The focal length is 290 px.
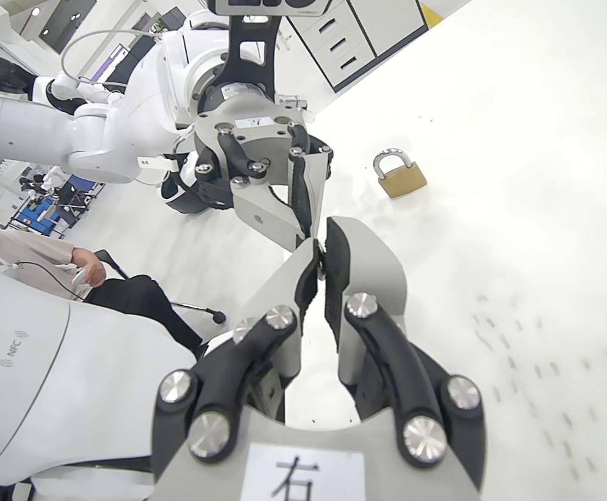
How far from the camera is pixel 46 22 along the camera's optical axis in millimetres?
4107

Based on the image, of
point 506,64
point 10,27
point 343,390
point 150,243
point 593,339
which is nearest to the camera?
point 593,339

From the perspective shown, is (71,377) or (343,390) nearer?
(343,390)

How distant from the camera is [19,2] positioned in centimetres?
329.9

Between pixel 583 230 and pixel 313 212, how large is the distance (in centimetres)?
20.4

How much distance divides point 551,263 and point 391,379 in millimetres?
213

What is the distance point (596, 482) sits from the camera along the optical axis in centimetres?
14.0

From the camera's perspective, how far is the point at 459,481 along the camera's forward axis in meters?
0.052

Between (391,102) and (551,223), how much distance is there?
0.988ft

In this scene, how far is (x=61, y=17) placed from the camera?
4.222m

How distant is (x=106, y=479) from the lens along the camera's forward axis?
339mm

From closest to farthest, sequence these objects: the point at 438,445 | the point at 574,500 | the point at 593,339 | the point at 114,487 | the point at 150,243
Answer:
the point at 438,445, the point at 574,500, the point at 593,339, the point at 114,487, the point at 150,243

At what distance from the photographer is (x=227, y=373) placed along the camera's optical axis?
0.069 meters

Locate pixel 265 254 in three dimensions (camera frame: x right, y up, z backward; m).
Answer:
(-0.197, -0.010, -1.644)

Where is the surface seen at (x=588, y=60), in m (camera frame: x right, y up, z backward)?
(0.283, 0.187, -0.251)

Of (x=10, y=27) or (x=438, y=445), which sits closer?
(x=438, y=445)

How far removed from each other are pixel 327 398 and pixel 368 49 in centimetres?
238.0

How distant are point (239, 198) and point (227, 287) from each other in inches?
63.83

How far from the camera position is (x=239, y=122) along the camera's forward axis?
0.183m

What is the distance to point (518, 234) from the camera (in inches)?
8.93

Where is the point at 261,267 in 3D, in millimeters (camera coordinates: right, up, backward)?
(-212, -83, -1605)

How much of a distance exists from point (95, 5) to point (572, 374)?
7.024 meters

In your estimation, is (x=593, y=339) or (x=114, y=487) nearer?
(x=593, y=339)
